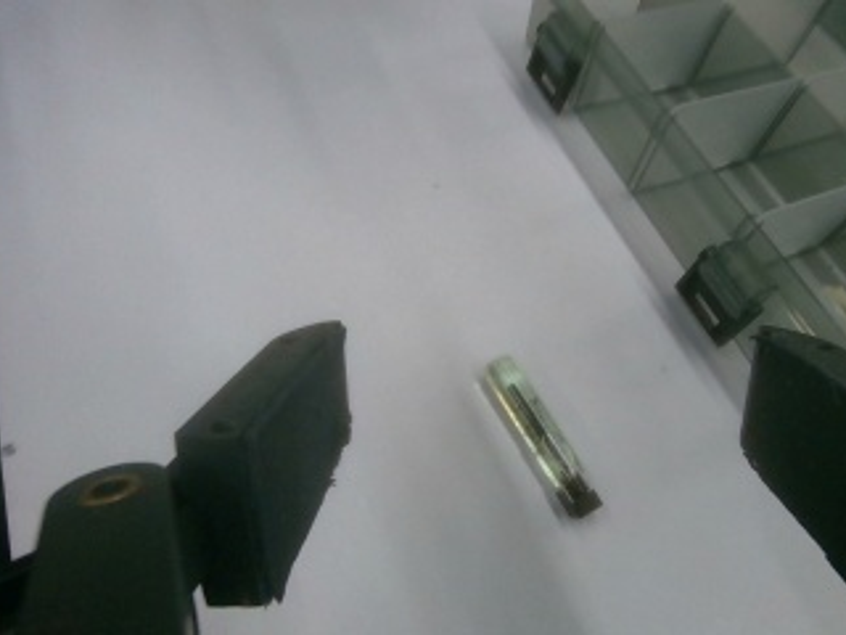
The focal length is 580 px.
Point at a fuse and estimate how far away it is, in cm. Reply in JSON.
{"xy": [543, 435], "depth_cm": 16.9}
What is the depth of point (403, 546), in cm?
15.4
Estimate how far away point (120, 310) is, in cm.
17.3
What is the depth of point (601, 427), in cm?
18.0
